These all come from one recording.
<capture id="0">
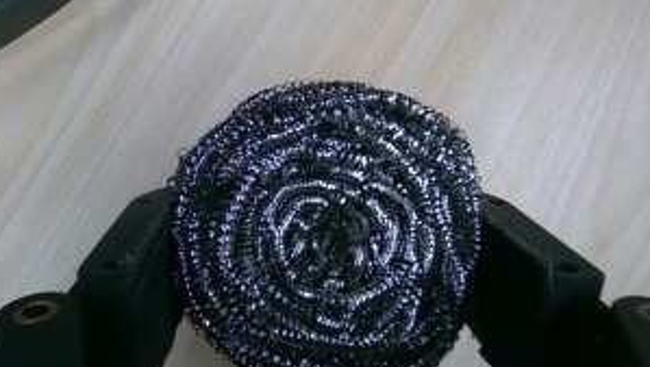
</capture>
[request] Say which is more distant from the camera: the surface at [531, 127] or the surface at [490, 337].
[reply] the surface at [531, 127]
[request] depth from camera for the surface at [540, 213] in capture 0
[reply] 14.5 centimeters
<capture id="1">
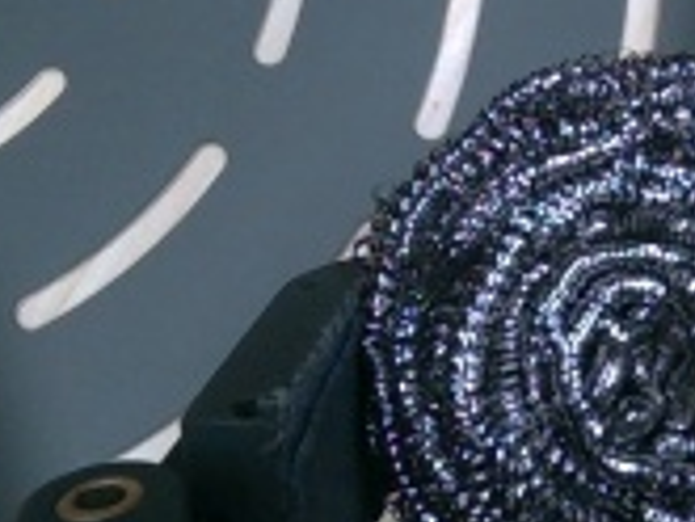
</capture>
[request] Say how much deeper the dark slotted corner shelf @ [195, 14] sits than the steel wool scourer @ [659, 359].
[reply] 14.6 centimeters
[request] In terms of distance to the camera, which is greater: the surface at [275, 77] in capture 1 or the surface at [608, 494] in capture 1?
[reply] the surface at [275, 77] in capture 1
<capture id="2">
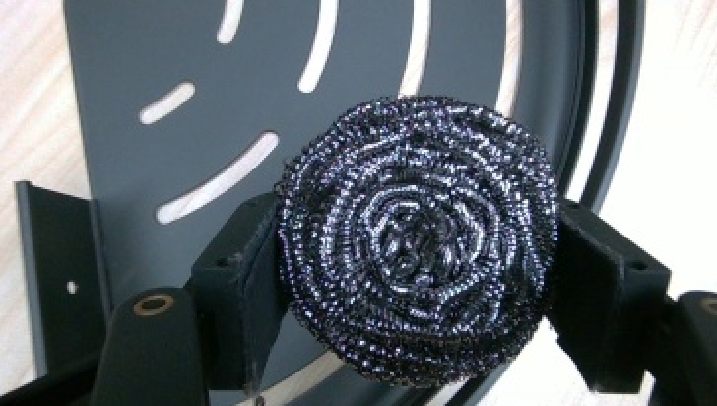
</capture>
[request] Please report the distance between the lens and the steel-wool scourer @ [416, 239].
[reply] 8.0 centimeters
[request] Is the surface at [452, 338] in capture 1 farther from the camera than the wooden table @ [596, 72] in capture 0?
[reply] nope
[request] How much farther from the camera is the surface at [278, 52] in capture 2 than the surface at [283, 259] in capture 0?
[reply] 10.1 centimeters
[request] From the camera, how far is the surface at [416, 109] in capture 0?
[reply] 8.5 centimeters
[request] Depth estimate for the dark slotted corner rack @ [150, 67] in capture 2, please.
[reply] 17.9 centimeters
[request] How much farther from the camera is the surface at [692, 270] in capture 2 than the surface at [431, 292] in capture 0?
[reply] 8.7 centimeters
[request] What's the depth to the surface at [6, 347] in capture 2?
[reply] 16.2 centimeters
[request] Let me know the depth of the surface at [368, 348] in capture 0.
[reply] 8.0 centimeters
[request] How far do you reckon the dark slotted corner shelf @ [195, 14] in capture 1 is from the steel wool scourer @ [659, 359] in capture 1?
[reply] 17.0 centimeters
